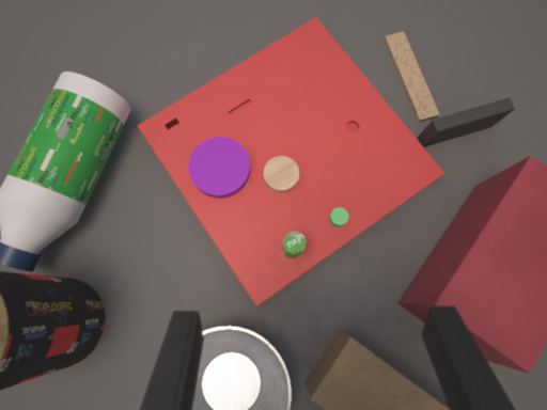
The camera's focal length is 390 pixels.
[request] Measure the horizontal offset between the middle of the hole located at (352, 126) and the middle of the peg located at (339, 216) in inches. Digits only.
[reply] 3.1
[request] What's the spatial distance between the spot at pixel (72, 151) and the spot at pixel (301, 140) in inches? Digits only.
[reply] 6.8
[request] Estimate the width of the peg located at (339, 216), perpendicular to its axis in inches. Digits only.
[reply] 0.5
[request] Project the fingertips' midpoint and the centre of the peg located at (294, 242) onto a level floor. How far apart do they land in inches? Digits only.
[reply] 1.7
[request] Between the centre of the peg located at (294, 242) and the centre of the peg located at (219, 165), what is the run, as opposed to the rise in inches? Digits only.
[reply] 3.4
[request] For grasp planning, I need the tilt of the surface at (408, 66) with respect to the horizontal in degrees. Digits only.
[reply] 0
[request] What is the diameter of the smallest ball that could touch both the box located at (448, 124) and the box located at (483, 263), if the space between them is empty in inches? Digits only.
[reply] 1.7
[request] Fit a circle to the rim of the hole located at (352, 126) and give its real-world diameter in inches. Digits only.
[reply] 0.4
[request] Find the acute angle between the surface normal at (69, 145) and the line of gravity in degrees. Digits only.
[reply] 32
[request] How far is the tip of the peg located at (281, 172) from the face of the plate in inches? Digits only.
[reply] 0.4
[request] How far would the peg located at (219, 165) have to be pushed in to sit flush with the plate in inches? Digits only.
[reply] 0.4
